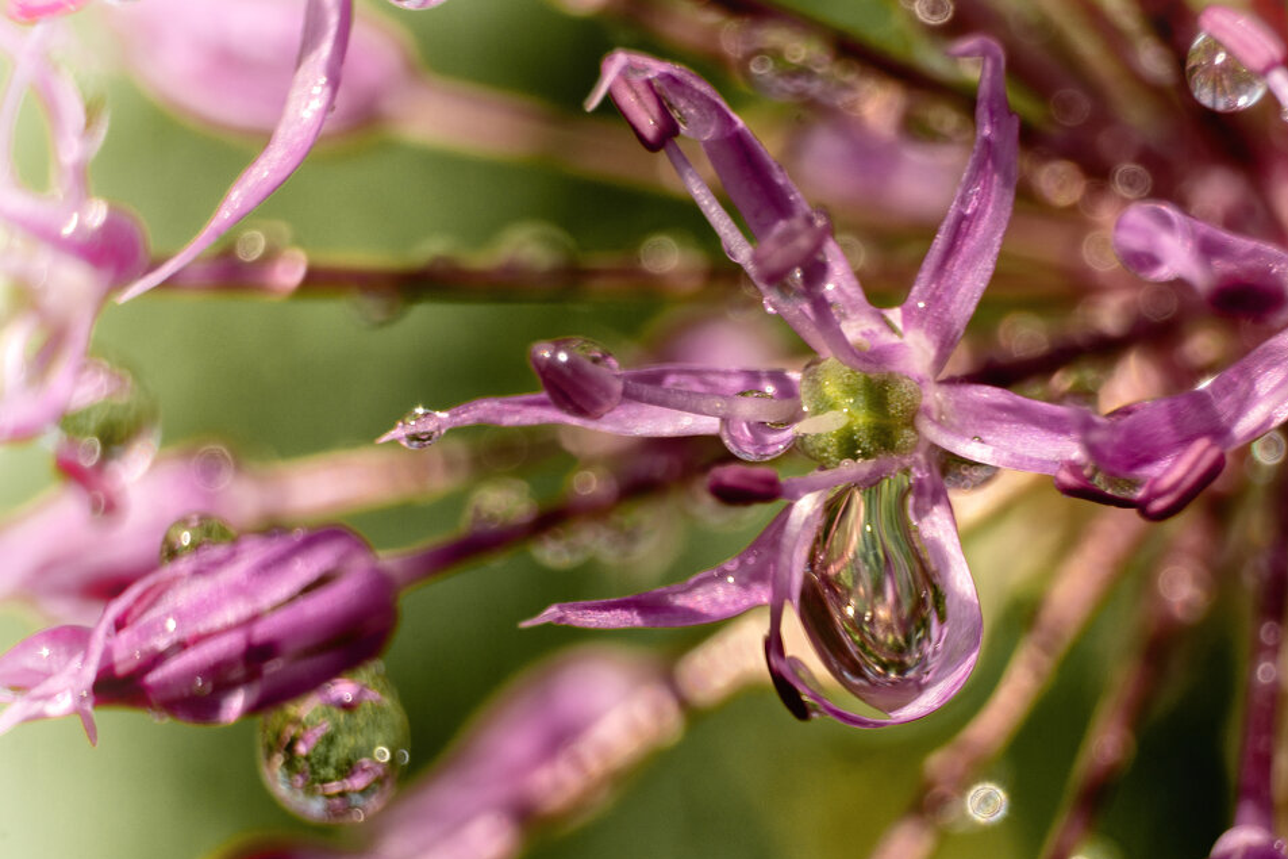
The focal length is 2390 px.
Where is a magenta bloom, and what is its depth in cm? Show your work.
Pixel: (829, 409)
Edges: (683, 68), (883, 721)
Size in pixels = sqrt((883 - 683)^2 + (721 - 68)^2) = 683 px
Actual size: about 1.4 cm
Depth = focal length * actual size / size in pixels = 2390 * 1.4 / 683 = 4.9 cm
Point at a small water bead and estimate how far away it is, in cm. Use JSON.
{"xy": [873, 594], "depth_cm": 5.0}
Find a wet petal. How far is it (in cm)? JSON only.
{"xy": [545, 414], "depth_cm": 4.9}
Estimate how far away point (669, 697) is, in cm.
7.4
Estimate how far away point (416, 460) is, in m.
0.074
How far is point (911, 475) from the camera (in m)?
0.051
